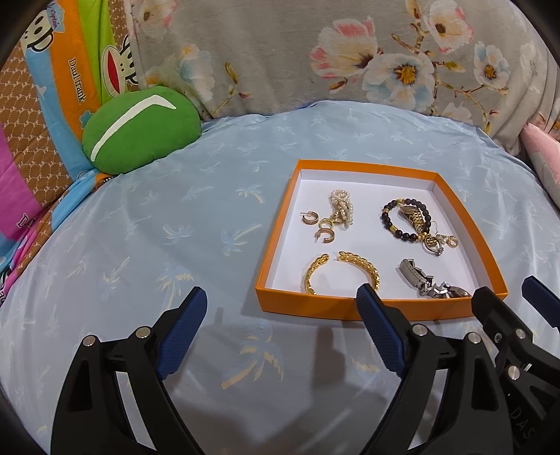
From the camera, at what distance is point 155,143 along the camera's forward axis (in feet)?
1.500

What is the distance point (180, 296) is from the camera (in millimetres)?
167

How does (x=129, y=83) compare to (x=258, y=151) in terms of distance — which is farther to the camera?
(x=129, y=83)

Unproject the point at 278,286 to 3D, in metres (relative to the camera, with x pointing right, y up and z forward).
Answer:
(-0.001, -0.048, 0.172)

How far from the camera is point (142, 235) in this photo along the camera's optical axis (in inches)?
9.35

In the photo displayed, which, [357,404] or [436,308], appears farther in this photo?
[436,308]

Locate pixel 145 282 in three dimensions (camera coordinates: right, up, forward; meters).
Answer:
(-0.134, -0.055, 0.180)

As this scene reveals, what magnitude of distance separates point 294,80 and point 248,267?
532 mm

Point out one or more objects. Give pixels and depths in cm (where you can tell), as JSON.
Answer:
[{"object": "round green pillow", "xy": [140, 130], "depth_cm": 43.2}, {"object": "orange tray", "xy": [277, 242], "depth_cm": 18.5}, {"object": "dark bead bracelet", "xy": [406, 221]}, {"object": "pale blue sheet", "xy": [168, 217], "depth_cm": 26.2}, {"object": "silver watch band", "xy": [431, 284]}, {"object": "striped cartoon blanket", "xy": [53, 105]}]

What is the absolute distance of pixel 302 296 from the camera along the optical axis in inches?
5.13

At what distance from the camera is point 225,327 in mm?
145

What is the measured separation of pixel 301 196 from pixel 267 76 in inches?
16.85

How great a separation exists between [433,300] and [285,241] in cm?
14.4

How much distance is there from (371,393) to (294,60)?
2.099 ft

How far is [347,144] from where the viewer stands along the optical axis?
40.1cm

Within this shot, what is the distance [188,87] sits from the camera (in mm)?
508

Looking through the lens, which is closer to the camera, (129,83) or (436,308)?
(436,308)

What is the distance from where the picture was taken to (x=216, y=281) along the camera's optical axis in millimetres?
179
